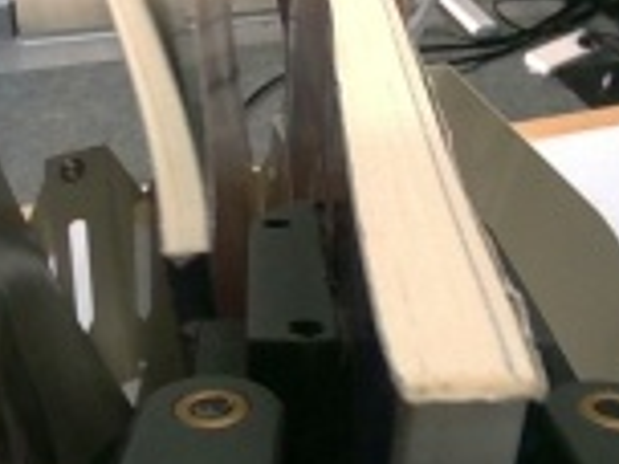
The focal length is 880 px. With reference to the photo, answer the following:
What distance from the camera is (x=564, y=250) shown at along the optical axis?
0.30m

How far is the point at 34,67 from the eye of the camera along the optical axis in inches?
69.67

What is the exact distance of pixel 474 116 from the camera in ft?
1.10

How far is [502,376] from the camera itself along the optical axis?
0.205ft

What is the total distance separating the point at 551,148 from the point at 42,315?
41.8 centimetres

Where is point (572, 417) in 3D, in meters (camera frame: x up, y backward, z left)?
(-0.016, -0.074, -0.022)

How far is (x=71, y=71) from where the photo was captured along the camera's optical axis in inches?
69.95

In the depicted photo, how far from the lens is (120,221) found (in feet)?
1.06

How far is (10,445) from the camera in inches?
9.65

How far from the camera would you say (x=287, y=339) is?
0.08 m

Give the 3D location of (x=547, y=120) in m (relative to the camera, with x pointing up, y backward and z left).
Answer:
(0.083, -0.665, -0.177)

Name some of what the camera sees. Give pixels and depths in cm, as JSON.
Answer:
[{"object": "thick book", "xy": [437, 392], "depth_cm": 6.2}]
